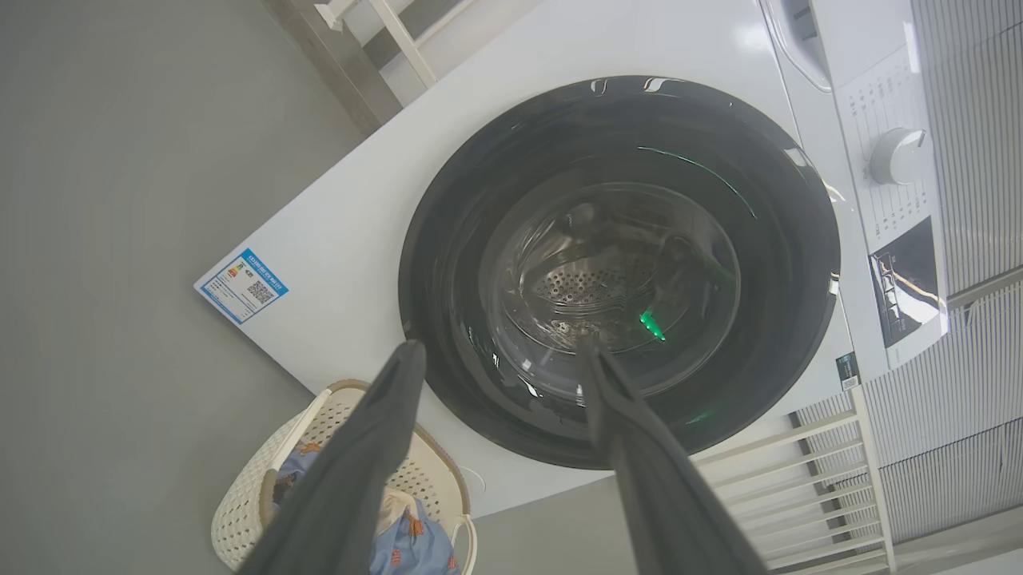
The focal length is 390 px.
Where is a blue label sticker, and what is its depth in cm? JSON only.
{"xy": [243, 288], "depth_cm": 50.1}
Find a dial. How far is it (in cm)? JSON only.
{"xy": [900, 150], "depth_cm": 36.9}
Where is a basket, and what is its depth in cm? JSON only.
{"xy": [427, 477], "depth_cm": 61.2}
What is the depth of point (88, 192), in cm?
46.2
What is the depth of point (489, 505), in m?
0.709
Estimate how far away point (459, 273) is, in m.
0.450
